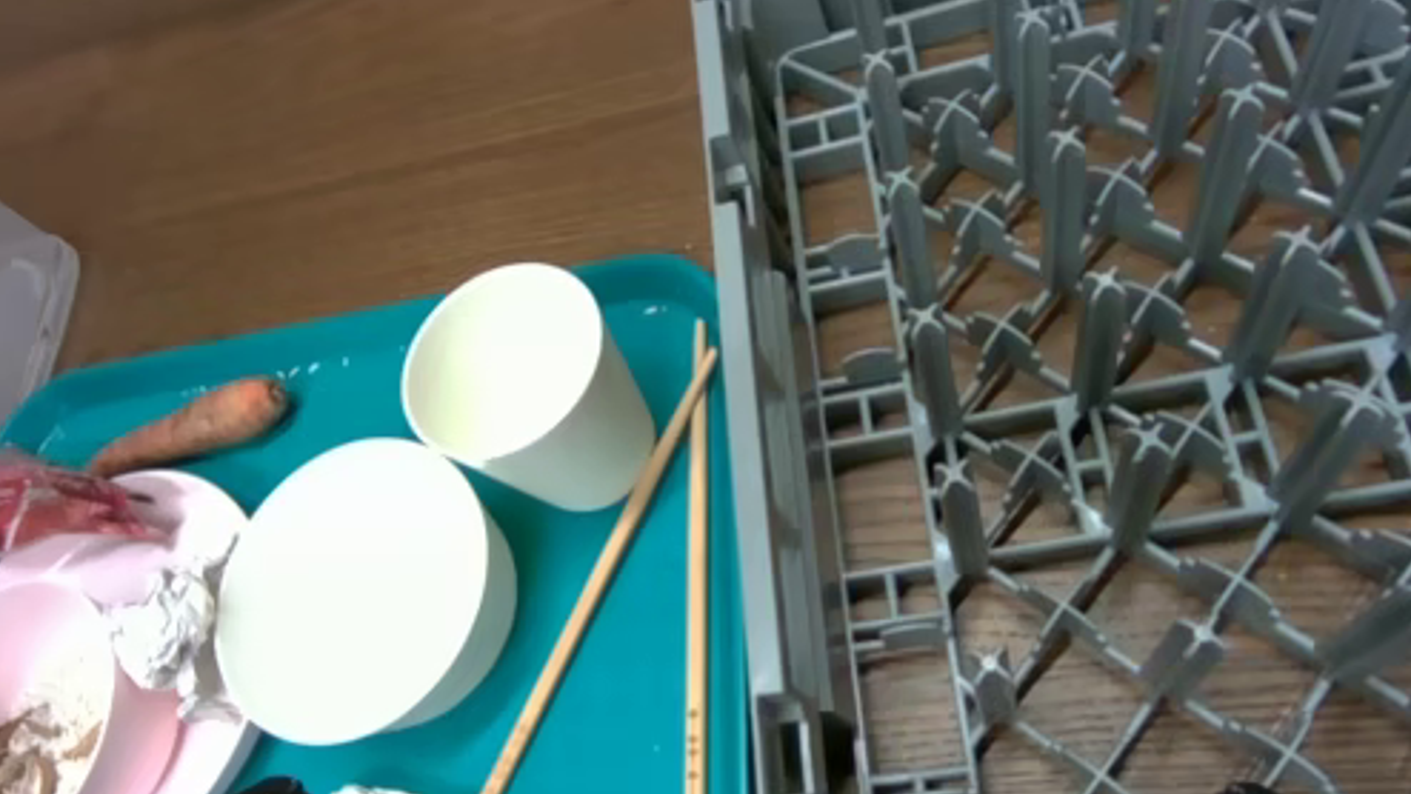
Asked to hand over the right-hand one of the two as seen in the picture, which would you give, the white cup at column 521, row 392 or the carrot?
A. the white cup B. the carrot

A

If I tell someone standing where the camera is to look left of the carrot to find the white cup, is that correct advice?
A. no B. yes

A

